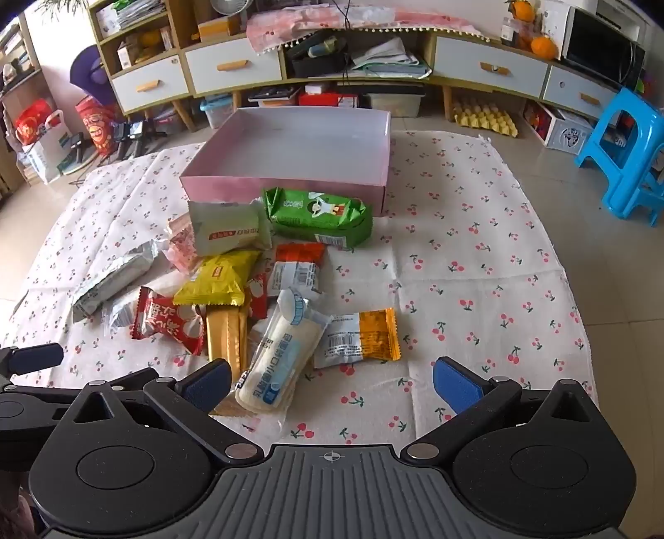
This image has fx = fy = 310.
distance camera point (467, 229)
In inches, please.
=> 12.6 inches
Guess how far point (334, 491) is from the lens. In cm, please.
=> 4.6 centimeters
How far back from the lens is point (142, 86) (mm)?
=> 881 millimeters
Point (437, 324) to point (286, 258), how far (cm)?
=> 15.2 centimeters
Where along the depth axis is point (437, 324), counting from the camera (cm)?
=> 25.9 centimeters
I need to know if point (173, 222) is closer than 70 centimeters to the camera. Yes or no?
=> yes
